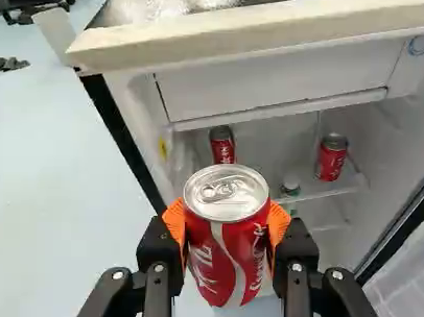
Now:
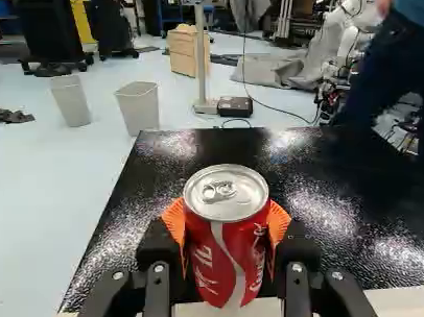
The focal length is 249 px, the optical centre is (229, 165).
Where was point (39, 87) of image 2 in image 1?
[26, 34]
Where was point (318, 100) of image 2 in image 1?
out of view
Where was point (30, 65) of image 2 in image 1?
[12, 13]
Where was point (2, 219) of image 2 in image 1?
[25, 151]
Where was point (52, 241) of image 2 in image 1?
[76, 162]
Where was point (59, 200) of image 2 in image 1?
[73, 130]
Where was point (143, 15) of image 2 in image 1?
out of view
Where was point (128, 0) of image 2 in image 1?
out of view
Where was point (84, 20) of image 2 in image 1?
out of view
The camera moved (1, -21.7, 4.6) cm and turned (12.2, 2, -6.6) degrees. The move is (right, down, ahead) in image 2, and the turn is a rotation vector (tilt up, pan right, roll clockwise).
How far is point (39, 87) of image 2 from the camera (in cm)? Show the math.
Match in image 1: (26, 34)
Lens distortion: too large to triangulate
Depth ~ 309.0 cm
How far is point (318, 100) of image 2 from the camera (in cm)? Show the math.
Match in image 1: out of view, so can't triangulate
Depth ~ 213.9 cm
